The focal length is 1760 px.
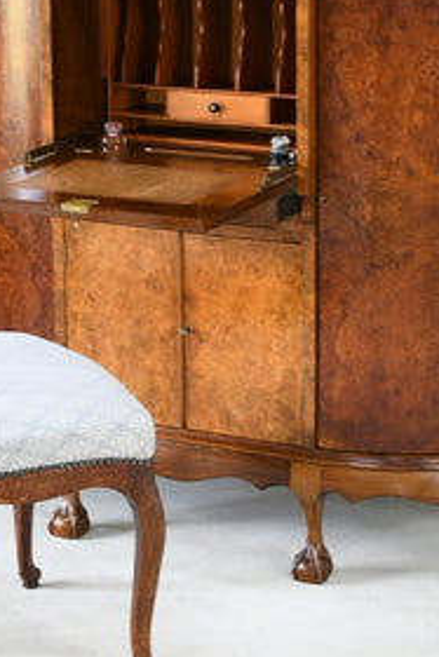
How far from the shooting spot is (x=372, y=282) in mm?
3412

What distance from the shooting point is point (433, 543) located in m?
3.68

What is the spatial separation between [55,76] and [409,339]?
2.92 feet

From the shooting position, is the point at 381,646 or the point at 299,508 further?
the point at 299,508

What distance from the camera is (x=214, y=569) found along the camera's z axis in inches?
140

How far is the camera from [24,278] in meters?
3.72

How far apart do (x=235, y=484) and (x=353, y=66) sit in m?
1.12

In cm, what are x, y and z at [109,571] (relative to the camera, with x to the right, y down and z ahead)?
(-22, 48, 355)

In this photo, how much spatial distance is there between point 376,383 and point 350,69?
2.02 feet

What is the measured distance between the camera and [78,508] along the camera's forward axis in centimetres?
371

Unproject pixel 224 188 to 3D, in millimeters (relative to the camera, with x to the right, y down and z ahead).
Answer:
(9, -260, 3277)

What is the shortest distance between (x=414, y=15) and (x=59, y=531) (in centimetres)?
131

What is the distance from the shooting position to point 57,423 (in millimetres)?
2861

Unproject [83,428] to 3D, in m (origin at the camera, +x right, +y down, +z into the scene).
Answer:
(-0.22, 0.16, 2.87)

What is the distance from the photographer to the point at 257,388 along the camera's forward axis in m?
3.53

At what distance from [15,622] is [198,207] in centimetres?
86

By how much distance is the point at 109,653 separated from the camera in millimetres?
3209

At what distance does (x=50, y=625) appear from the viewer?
3318 millimetres

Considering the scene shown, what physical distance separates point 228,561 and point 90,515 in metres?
0.39
